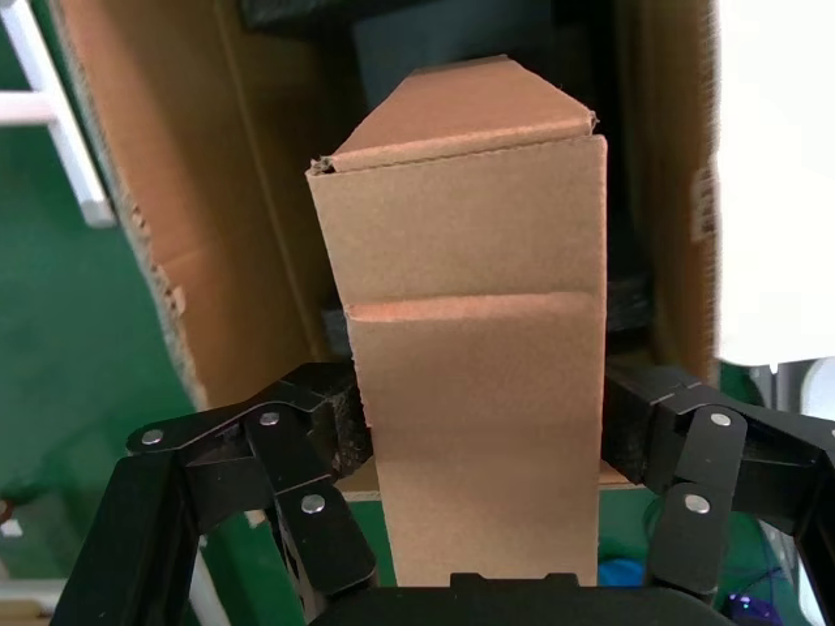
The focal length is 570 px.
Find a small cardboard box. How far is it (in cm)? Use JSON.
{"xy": [495, 440], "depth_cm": 13.3}
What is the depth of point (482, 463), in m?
0.136
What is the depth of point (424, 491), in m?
0.142
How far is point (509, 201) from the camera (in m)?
0.107
